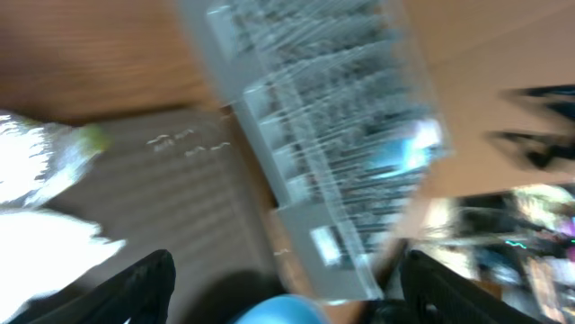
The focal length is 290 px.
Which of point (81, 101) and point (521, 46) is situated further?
point (521, 46)

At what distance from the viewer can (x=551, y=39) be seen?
0.65 metres

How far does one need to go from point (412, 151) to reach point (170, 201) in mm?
421

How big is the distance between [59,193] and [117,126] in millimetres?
77

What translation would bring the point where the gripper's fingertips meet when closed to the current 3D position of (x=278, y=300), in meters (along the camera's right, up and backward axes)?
(-0.011, -0.117, -0.223)

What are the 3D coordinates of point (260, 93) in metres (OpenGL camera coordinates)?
(-0.034, 0.079, -0.333)

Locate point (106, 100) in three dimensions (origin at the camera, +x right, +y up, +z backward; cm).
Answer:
(-17.8, 6.0, -28.1)

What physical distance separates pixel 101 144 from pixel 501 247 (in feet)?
10.29

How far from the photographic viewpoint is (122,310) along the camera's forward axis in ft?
0.22

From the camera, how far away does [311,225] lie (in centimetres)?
36.6

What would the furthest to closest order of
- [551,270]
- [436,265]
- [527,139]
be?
[551,270]
[527,139]
[436,265]

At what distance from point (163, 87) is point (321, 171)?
0.20 metres

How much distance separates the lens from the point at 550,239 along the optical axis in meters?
2.35

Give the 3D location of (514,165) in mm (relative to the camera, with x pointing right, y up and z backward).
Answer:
(604, -8, -777)

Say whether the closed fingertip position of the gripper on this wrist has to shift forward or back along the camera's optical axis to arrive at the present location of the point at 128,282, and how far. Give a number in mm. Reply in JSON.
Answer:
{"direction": "back", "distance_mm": 25}

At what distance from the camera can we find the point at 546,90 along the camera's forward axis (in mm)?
406

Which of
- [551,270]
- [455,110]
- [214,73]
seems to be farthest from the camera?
[551,270]

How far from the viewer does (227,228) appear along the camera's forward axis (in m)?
0.34

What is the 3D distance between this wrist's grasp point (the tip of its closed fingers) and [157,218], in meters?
0.23

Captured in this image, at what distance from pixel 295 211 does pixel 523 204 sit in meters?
2.98

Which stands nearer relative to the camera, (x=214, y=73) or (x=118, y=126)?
(x=118, y=126)

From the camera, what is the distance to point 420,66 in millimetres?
815

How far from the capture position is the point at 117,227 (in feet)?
0.86

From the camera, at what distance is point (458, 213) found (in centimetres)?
287.7

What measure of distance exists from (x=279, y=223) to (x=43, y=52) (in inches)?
12.01

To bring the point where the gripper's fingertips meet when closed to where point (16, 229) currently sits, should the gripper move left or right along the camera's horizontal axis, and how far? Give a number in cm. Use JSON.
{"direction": "left", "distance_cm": 18.1}

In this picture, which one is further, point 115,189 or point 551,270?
point 551,270
